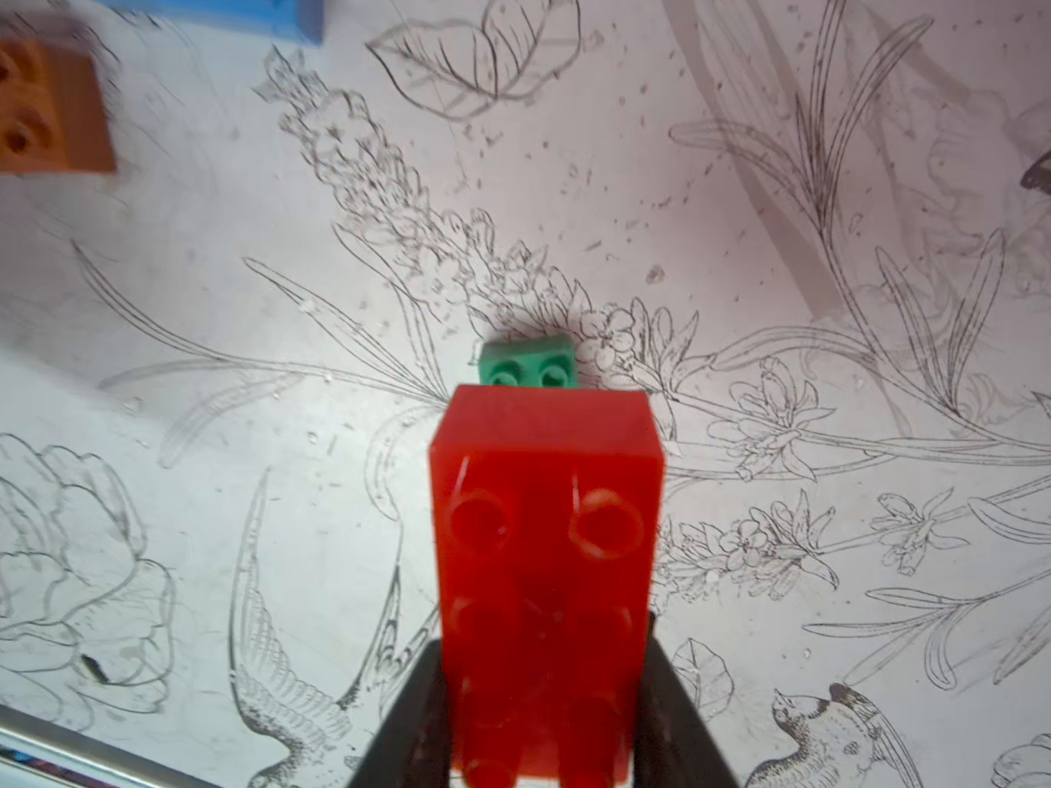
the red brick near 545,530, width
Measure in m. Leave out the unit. 0.031
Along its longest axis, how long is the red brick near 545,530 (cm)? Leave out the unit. 6.0
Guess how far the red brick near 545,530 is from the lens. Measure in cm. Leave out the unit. 7.2
